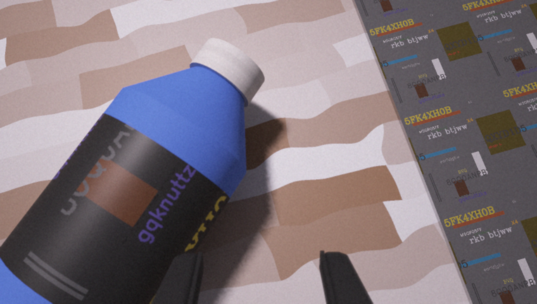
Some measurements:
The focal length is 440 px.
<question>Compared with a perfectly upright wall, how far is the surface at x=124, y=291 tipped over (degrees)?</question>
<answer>41°.</answer>
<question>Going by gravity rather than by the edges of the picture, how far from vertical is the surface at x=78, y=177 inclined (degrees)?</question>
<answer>69°.</answer>
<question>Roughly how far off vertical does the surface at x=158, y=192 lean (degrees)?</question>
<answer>61°.</answer>
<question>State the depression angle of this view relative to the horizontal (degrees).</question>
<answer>74°.</answer>
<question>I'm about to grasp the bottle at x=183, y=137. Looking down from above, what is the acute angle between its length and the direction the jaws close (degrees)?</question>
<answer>57°.</answer>
